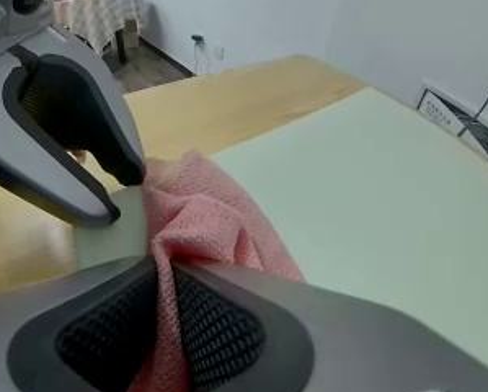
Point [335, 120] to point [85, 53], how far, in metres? 0.212 metres
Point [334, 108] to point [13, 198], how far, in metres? 0.328 metres
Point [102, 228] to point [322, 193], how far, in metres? 0.137 metres
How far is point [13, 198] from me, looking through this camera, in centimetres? 17.6 centimetres
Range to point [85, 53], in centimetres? 11.0 centimetres
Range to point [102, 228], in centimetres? 12.2 centimetres
